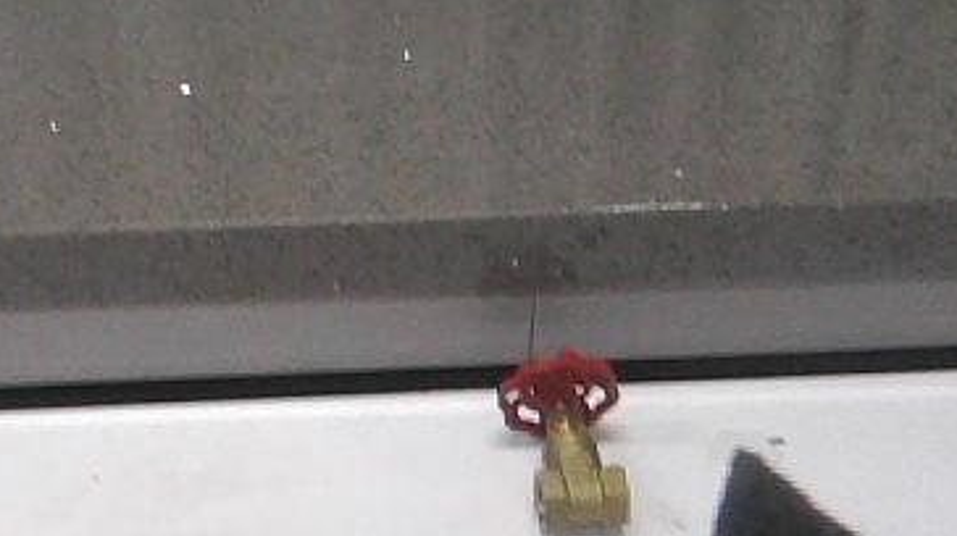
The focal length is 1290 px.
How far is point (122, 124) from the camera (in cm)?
64.5
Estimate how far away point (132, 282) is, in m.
0.57
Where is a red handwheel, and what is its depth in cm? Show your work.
Position in the image: (556, 382)
Endpoints: (499, 403), (615, 379)
Apparent size = sqrt((615 - 499)^2 + (403 - 379)^2) = 118 px
Physical size: about 5.2 cm
Distance = focal length * physical size / apparent size = 1290 * 5.2 / 118 = 56.8 cm
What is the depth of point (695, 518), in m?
0.52
